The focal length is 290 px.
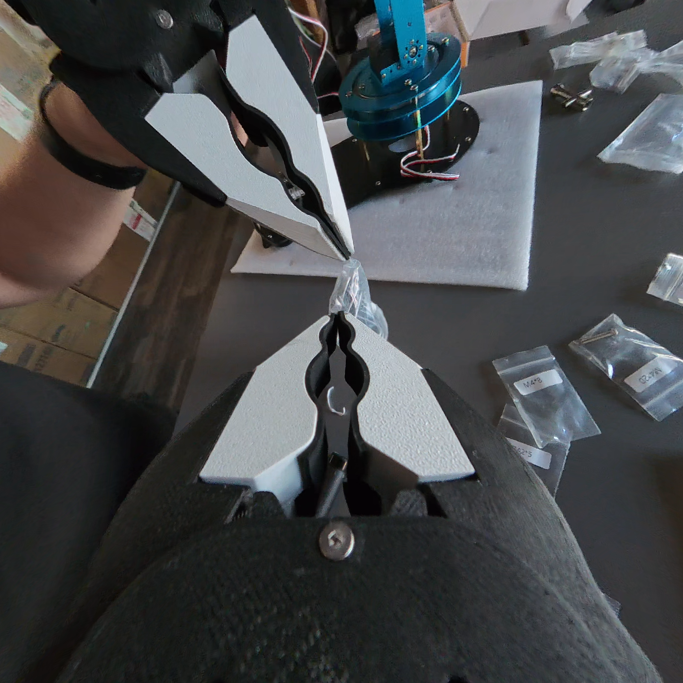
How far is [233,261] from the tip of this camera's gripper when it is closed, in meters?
0.27

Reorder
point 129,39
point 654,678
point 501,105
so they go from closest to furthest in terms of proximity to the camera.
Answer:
point 654,678
point 129,39
point 501,105

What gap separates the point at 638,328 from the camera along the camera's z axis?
0.20 metres

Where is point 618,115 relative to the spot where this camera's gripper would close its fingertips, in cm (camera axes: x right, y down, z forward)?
(26.4, -20.1, 11.9)

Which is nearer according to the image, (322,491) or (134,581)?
(134,581)

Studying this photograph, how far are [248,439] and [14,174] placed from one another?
0.987 feet

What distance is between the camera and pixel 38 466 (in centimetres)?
25.5

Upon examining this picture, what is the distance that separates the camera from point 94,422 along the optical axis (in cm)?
31.9

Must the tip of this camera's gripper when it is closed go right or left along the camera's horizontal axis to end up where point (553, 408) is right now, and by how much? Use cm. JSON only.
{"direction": "right", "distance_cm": 13.9}

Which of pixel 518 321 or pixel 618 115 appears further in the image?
pixel 618 115

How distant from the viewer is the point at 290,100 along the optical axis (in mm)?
126

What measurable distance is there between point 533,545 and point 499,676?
0.02 m

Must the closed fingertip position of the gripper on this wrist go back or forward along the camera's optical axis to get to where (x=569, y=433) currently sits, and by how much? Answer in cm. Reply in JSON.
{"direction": "forward", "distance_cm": 2.7}

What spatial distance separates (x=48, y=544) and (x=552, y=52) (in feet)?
2.33

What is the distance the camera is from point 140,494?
61 millimetres

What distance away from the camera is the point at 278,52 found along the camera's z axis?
0.12 metres

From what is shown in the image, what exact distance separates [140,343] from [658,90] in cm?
249.0

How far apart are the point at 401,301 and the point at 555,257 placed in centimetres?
12.7

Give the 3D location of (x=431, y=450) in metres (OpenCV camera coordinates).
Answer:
(0.022, 0.027, 0.070)

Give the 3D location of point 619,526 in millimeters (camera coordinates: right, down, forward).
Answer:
(153, 102, 158)

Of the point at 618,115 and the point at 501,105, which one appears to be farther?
the point at 501,105

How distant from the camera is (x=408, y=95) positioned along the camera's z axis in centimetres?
25.7

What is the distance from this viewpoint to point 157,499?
2.37 inches

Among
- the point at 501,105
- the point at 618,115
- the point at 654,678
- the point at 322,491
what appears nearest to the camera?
the point at 654,678

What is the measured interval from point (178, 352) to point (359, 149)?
1883 mm

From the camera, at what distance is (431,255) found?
0.27 metres

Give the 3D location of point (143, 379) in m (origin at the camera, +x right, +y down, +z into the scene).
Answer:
(-1.301, 0.246, 1.880)
